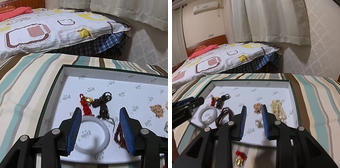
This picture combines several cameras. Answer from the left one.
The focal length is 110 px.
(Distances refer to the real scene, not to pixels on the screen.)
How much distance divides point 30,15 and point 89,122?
1513 millimetres

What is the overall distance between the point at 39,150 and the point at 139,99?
23.8cm

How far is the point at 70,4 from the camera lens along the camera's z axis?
1095mm

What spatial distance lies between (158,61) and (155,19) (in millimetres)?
349

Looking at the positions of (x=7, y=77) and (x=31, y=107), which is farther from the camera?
(x=7, y=77)

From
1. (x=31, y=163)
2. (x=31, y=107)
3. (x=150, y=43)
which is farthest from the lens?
(x=150, y=43)

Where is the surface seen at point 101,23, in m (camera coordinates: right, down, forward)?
(0.109, -0.433, 0.707)

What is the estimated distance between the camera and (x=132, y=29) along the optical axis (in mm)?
809

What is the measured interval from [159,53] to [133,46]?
252mm

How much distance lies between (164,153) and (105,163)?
113 millimetres

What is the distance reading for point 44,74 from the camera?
0.971 feet

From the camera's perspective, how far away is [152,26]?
2.138 feet

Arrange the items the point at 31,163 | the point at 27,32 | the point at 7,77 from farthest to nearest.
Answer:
the point at 27,32 > the point at 7,77 > the point at 31,163

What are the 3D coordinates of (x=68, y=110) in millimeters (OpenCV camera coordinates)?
(-31, 51, 212)

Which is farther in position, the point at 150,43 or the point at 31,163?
the point at 150,43

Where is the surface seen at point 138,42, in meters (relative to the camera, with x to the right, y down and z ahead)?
(0.456, -0.362, 0.825)

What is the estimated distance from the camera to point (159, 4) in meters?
0.46

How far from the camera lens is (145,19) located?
2.111ft

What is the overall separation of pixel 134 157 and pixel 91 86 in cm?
18.1

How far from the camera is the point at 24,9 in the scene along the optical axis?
1.41m

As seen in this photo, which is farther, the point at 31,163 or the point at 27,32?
the point at 27,32

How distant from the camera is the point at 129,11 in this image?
671 millimetres

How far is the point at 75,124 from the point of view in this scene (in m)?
0.10
